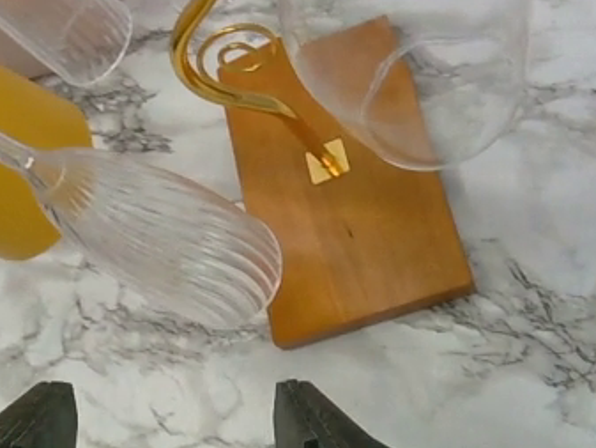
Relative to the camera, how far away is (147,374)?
1.539ft

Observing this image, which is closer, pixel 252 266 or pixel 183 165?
pixel 252 266

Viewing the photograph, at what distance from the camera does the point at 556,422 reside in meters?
0.370

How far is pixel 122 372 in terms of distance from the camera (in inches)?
18.79

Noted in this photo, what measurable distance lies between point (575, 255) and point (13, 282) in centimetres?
41.1

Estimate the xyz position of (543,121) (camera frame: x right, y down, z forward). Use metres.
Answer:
(0.140, -0.057, 0.431)

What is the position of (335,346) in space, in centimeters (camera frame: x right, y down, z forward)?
(2.2, 7.5, 42.7)

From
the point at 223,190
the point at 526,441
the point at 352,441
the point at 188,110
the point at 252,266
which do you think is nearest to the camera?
the point at 352,441

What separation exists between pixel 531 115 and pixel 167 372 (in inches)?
10.95

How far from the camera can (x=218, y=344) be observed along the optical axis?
0.457 metres

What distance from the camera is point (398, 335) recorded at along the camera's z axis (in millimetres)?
415

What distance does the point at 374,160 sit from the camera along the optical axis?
0.438 metres

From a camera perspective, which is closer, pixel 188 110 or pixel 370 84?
pixel 370 84

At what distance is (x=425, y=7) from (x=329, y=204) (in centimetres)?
23.2

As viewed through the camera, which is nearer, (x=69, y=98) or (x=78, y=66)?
(x=78, y=66)

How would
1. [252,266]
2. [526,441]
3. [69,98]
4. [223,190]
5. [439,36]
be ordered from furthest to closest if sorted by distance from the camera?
[69,98] → [223,190] → [526,441] → [252,266] → [439,36]

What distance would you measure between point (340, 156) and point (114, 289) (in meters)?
0.194

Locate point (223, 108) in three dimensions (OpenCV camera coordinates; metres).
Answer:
(-0.056, -0.084, 0.523)

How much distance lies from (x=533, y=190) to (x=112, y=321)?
0.292 m

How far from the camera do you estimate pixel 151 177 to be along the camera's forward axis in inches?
9.39

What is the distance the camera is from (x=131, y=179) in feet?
0.751

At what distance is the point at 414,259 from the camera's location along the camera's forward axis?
1.334 ft

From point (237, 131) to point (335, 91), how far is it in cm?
25.4
